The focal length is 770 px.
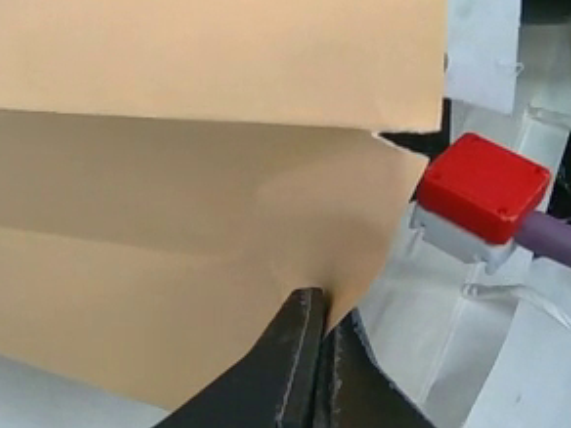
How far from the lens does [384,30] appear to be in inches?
4.58

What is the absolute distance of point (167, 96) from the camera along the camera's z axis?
0.125 meters

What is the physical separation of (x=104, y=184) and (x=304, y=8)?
71mm

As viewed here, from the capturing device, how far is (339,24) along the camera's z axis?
0.390 feet

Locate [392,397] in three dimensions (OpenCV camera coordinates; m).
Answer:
(0.013, 0.022, 0.092)

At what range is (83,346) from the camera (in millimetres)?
227

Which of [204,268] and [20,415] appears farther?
[20,415]

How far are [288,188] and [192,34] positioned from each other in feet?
0.107

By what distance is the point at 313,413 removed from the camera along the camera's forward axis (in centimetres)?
9.1

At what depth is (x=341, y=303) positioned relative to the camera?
139 mm

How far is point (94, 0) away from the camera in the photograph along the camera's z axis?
0.440 ft

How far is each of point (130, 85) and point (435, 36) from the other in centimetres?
5.0

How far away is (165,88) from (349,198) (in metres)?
0.036

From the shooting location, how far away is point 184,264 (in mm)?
176

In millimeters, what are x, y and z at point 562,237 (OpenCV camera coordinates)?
(48, 4, 130)

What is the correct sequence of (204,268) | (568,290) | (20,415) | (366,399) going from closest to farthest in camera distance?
1. (366,399)
2. (204,268)
3. (20,415)
4. (568,290)

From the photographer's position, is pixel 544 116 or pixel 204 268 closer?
pixel 204 268

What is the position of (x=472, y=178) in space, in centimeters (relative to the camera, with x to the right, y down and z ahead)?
(3.2, -0.6, 13.0)

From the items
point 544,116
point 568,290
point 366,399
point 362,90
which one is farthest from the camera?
point 568,290

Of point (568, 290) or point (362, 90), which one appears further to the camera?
point (568, 290)

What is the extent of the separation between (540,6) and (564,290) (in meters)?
0.269

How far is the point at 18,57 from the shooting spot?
0.451 ft

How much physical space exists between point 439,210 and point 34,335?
0.502 ft
